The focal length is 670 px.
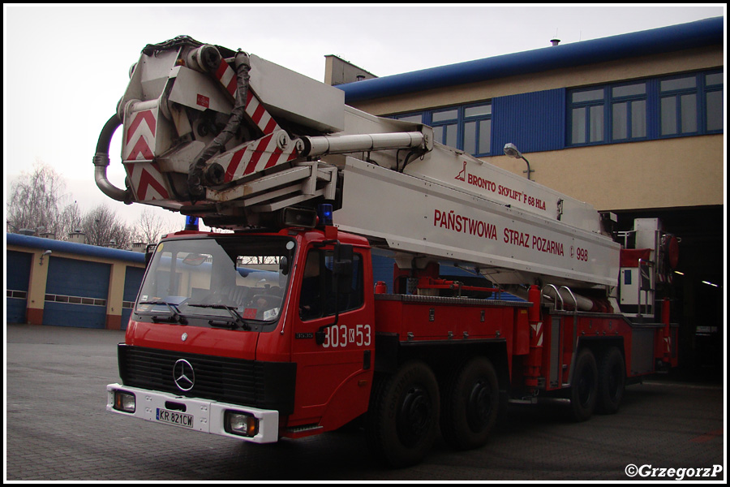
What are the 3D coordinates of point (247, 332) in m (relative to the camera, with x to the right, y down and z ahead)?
(-0.98, 0.75, 5.64)

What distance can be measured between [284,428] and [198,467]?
4.89 ft

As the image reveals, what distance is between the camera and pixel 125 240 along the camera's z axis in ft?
194

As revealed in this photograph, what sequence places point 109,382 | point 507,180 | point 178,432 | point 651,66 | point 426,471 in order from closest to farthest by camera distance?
point 426,471, point 178,432, point 507,180, point 109,382, point 651,66

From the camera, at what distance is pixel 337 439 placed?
812cm

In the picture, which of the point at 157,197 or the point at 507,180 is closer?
the point at 157,197

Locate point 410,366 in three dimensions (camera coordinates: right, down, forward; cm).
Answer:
(45, 121, 662)

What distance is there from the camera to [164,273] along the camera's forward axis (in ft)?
21.4

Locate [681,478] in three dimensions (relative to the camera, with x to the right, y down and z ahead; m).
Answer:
(3.13, 2.32, 6.63)

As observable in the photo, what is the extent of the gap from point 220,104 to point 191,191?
0.89 m

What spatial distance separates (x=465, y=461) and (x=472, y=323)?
4.84 ft

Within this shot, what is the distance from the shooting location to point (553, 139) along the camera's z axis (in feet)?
59.1

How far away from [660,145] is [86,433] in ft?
46.3

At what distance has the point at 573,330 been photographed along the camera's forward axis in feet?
31.7

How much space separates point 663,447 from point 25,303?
29990 millimetres

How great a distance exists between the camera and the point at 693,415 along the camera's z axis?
442 inches

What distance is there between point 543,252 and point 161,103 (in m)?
6.51

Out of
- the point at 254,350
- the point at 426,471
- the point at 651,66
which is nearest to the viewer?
the point at 254,350

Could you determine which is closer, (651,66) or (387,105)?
(651,66)

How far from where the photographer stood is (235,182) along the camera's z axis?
6000 mm

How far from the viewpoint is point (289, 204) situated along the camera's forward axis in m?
6.09

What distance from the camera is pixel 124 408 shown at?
6.16 meters

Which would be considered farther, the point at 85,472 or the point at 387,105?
the point at 387,105
